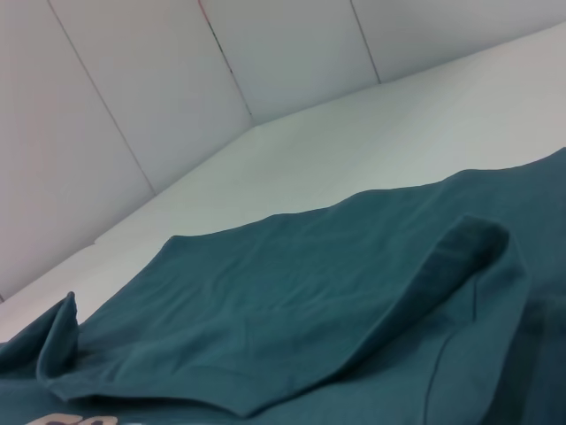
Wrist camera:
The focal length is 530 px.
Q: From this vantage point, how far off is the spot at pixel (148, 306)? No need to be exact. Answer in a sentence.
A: I'd say 0.57 m.
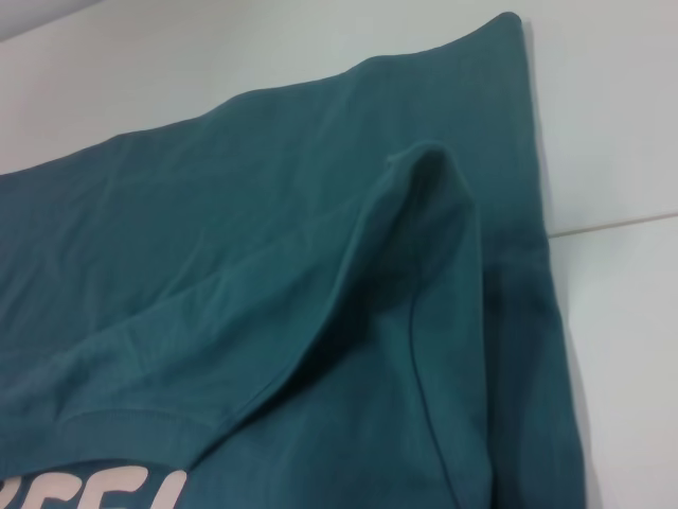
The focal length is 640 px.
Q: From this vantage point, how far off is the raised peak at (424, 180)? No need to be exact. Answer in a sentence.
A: I'd say 0.27 m.
